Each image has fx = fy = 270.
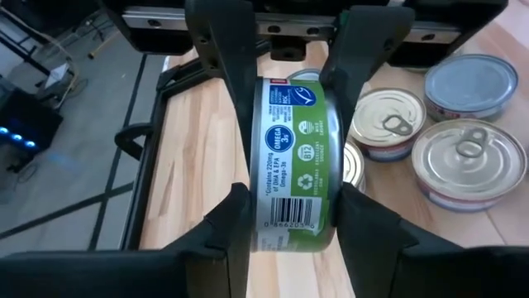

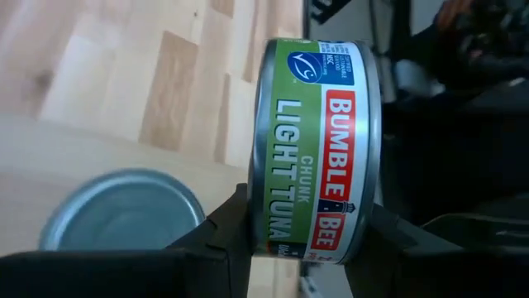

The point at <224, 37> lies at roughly 0.41m from the camera.
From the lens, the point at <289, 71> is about 0.07m away.
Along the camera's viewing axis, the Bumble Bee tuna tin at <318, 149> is 0.07m out.
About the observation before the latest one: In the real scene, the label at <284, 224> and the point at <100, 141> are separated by 2.88m, point to point.
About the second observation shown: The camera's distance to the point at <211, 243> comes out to 0.06m.
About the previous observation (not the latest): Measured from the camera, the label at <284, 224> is 0.10m away.
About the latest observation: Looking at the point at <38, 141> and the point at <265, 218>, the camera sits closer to the point at <265, 218>.
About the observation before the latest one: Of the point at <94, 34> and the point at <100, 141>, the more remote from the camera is the point at <94, 34>.
